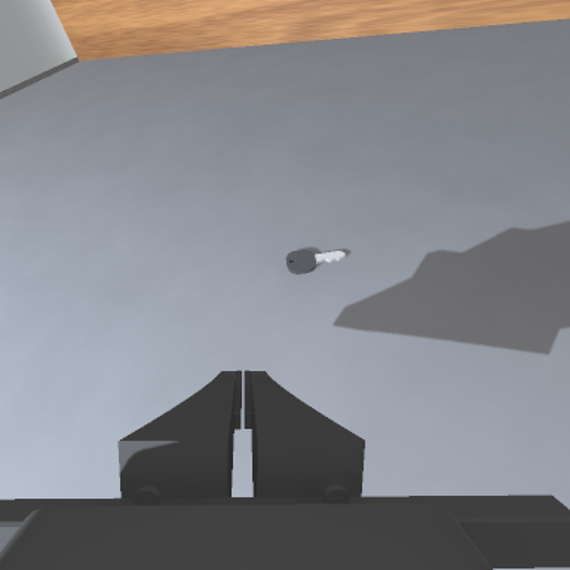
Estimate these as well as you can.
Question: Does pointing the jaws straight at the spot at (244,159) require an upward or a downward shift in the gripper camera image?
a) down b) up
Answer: b

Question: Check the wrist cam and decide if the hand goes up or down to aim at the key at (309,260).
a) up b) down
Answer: a

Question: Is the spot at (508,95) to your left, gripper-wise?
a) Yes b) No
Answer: b

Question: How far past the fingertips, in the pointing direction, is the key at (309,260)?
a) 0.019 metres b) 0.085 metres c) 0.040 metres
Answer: b

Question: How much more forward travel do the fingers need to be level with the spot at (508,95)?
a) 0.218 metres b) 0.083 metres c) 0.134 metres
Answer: a

